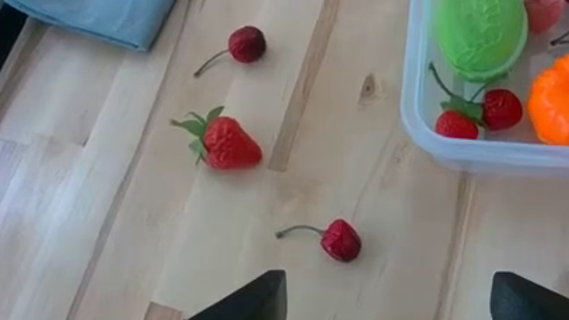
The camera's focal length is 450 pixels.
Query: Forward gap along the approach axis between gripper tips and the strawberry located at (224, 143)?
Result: 16.7 centimeters.
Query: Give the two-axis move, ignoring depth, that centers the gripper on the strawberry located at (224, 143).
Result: 8.4 centimeters to the left, 0.3 centimeters up.
